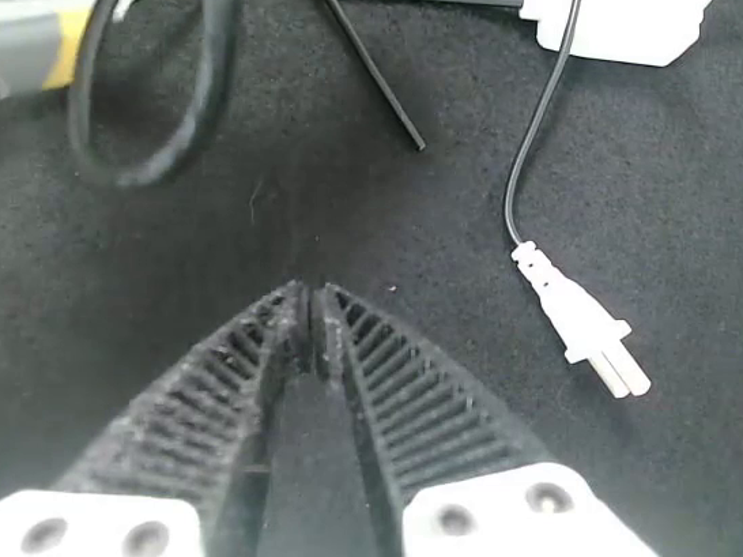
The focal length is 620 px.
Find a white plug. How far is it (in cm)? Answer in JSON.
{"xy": [591, 332], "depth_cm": 18.0}
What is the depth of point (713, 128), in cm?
21.4
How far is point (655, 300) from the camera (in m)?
0.199
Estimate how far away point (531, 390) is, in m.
0.189
